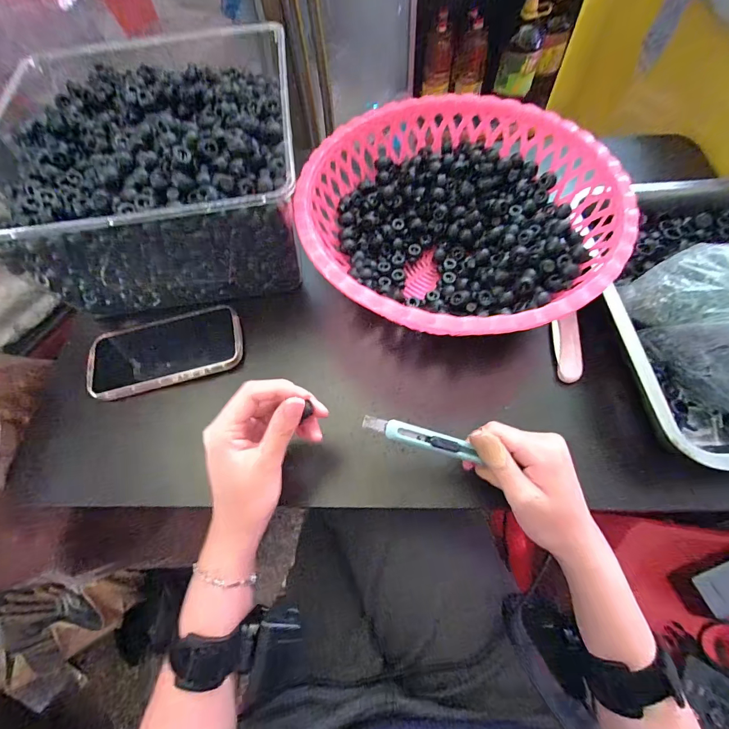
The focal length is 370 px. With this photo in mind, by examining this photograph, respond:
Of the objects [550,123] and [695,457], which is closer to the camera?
[695,457]

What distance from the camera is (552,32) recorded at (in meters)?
1.567

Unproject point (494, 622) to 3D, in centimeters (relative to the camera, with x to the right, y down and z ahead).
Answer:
(12.1, 24.0, 34.5)

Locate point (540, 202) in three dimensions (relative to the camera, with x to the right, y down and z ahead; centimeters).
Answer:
(19.1, -17.6, 40.2)

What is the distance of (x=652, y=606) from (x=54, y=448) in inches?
30.41

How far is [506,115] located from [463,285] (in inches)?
8.16

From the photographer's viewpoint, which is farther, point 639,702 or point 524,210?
point 524,210

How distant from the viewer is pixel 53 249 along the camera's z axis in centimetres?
32.1

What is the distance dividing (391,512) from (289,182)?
341mm

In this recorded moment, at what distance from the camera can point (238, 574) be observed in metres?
0.275

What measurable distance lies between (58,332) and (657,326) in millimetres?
1035

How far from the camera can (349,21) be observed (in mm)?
1172

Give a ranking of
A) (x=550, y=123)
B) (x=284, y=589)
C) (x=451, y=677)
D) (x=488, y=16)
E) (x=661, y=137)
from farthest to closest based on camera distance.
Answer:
(x=488, y=16) → (x=661, y=137) → (x=284, y=589) → (x=550, y=123) → (x=451, y=677)

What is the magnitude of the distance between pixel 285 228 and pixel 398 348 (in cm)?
17.3

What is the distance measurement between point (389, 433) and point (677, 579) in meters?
0.560

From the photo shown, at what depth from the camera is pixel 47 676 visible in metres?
0.883

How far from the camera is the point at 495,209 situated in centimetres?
41.0

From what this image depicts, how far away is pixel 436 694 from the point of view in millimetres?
343

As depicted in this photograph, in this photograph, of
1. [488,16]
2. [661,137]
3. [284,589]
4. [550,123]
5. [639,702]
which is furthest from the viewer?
[488,16]

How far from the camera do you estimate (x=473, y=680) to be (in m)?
0.336

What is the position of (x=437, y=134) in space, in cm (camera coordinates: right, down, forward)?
(8.7, -27.5, 44.2)

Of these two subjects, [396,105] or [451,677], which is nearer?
[451,677]

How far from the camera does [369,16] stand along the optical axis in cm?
114.9
